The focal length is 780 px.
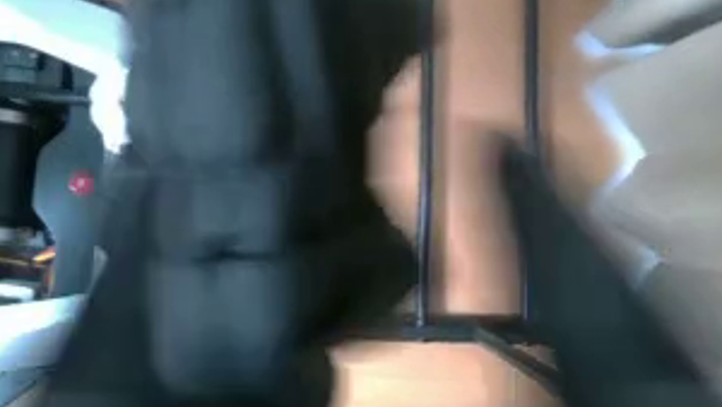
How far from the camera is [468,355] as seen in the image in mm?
1232

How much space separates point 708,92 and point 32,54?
33.58 inches

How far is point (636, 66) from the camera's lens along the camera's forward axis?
3.643ft

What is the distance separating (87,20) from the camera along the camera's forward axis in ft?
3.070

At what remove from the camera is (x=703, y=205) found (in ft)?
3.130

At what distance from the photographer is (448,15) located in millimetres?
1241

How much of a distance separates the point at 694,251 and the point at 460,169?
0.351 metres

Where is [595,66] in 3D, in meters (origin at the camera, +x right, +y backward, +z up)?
(0.374, -1.279, 0.221)

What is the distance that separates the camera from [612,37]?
3.955ft

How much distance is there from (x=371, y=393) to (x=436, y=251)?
24.1cm

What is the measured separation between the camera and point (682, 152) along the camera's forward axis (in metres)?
1.129

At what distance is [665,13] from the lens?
1.044 meters

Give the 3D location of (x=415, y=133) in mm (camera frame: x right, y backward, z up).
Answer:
(83, -1234, 110)

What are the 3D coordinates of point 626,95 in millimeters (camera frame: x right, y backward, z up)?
(391, -1183, 161)

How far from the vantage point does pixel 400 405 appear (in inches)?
47.82
